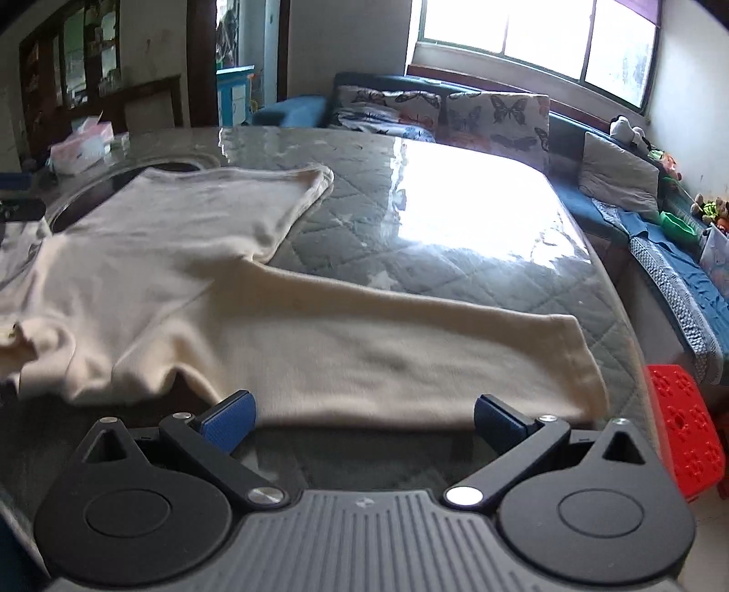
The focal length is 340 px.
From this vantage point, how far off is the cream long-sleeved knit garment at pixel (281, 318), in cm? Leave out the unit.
20.4
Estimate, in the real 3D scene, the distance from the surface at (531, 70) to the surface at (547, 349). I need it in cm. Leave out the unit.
278.6
